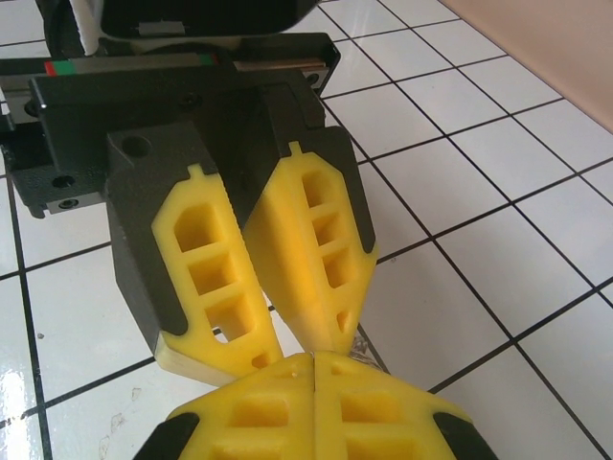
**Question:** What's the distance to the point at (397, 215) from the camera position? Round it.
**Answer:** About 34 cm from the camera.

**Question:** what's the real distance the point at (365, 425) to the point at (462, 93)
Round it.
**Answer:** About 47 cm.

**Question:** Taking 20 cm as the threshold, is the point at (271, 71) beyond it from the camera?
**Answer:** No

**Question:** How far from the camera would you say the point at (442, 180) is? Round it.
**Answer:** About 37 cm from the camera.

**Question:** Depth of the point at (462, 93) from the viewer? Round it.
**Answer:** 45 cm, roughly.

